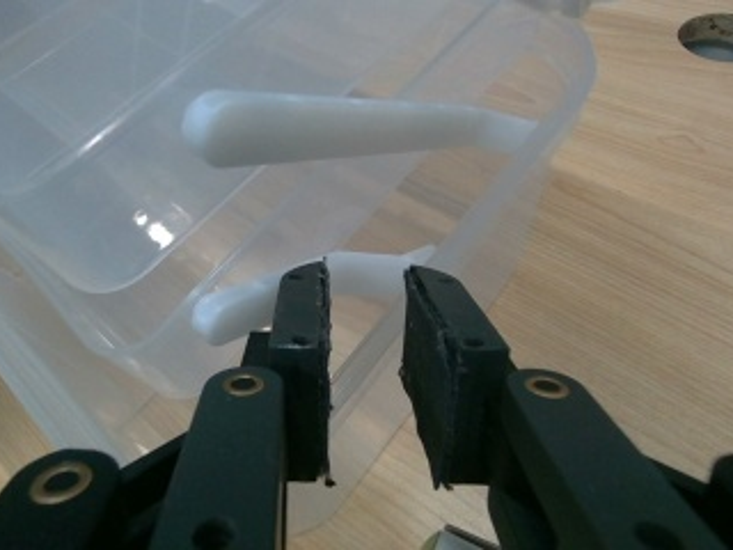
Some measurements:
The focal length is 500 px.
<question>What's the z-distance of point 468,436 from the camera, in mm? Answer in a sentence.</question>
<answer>It's about 78 millimeters away.</answer>
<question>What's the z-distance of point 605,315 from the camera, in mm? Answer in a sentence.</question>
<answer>It's about 218 millimeters away.</answer>
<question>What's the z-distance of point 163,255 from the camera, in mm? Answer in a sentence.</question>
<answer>It's about 243 millimeters away.</answer>
